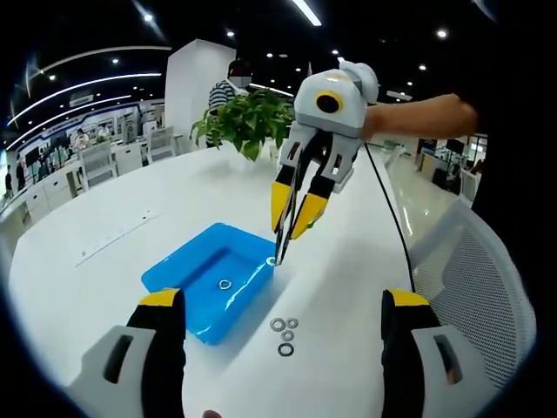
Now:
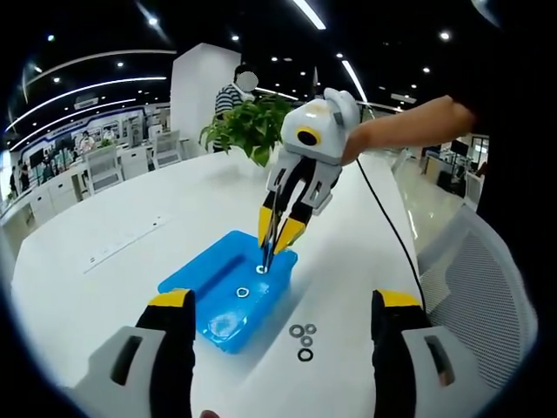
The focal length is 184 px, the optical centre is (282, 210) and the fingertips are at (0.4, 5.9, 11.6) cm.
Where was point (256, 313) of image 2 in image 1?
[237, 306]
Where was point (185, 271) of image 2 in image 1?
[169, 262]
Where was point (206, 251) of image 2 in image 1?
[190, 242]
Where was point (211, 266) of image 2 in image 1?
[195, 258]
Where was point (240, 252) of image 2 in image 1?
[225, 245]
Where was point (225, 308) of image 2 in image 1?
[207, 300]
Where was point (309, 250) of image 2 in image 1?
[295, 244]
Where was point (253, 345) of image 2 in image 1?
[233, 337]
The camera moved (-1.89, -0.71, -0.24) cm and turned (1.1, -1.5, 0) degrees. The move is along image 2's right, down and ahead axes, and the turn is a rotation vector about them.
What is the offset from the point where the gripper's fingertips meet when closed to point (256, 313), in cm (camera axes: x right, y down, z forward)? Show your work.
Match in image 1: (237, 306)
Lens distortion: too large to triangulate
Estimated depth ~ 18.2 cm
Right of the camera ~ -3.0 cm
Down from the camera ~ 11.7 cm
From the fingertips = (right, down, depth) - fingertips = (-3.0, 11.7, 18.2) - (0.4, 5.9, 11.6) = (-3.4, 5.8, 6.6) cm
Would the fingertips close on that exact spot? no
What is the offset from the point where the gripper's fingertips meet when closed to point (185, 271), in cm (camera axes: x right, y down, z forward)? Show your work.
Match in image 1: (169, 262)
Lens distortion: too large to triangulate
Estimated depth ~ 21.7 cm
Right of the camera ~ -13.2 cm
Down from the camera ~ 8.4 cm
From the fingertips = (right, down, depth) - fingertips = (-13.2, 8.4, 21.7) - (0.4, 5.9, 11.6) = (-13.6, 2.5, 10.1) cm
Would the fingertips close on that exact spot? no
